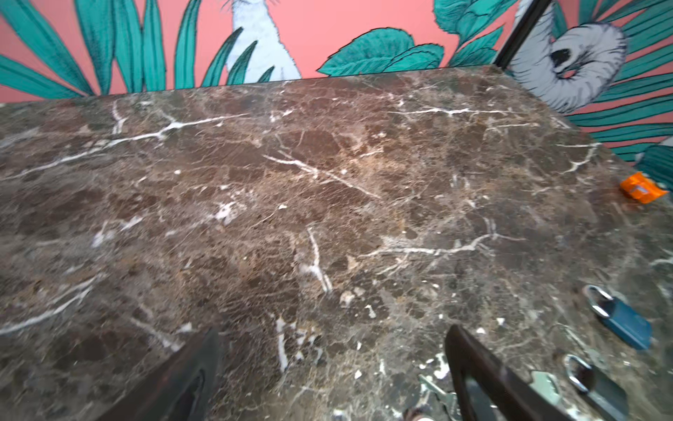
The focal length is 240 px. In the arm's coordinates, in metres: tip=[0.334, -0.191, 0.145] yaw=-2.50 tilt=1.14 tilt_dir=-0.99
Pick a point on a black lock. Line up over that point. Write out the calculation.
Black lock: pixel (601, 392)
Where the gripper would land: (304, 373)
Offset right in the picture ≈ 0.262 m
Offset up in the picture ≈ -0.012 m
Picture right, in the arm's axes = (cos(yaw), sin(yaw)) = (cos(-2.50), sin(-2.50)) = (-0.801, -0.598)
Picture up, in the arm's axes = (-sin(yaw), cos(yaw)) = (0.598, -0.801)
Move = offset right * picture right + offset up * picture up = 0.262 * (-0.801, -0.598) + (-0.012) * (0.598, -0.801) = (-0.217, -0.147) m
Goal = tip + move = (0.334, -0.191) + (-0.217, -0.147) = (0.117, -0.338) m
Distance to move = sqrt((-0.217)^2 + (-0.147)^2) = 0.262 m
Lined up to begin with (within 0.02 m)? 0.262 >= 0.02, so no
